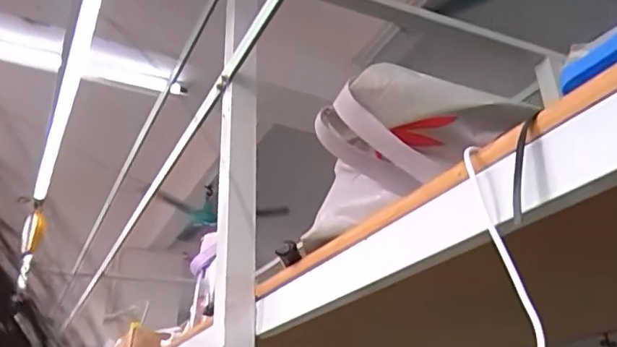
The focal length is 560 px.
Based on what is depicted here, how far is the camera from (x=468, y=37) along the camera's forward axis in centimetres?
116.2

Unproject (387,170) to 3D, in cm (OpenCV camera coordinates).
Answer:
(7.3, -0.2, 52.0)

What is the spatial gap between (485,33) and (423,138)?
0.68 metres

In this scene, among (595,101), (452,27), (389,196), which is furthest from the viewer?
(452,27)

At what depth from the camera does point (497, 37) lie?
3.769 feet

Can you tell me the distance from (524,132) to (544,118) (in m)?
0.01

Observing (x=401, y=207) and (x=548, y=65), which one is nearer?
(x=401, y=207)

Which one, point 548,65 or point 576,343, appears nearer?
point 576,343

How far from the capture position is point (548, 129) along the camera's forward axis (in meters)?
0.34

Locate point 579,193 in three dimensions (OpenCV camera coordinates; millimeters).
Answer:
(154, 11, 320)

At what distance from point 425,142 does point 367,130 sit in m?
0.09

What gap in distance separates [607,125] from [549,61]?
39.63 inches

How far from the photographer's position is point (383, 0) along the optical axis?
1.06 meters

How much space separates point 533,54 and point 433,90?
32.07 inches

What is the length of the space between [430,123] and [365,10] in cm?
64.2

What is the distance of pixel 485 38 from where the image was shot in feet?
3.80

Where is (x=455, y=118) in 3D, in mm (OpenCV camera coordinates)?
(137, -52, 526)

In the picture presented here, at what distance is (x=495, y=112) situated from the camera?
50.4 centimetres

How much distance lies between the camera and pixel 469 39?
116.3cm

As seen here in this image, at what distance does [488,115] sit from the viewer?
1.663ft

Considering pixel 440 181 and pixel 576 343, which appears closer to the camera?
pixel 440 181

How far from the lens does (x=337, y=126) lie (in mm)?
506

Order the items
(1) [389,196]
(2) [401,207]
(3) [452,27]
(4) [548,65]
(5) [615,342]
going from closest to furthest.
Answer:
1. (2) [401,207]
2. (1) [389,196]
3. (5) [615,342]
4. (3) [452,27]
5. (4) [548,65]
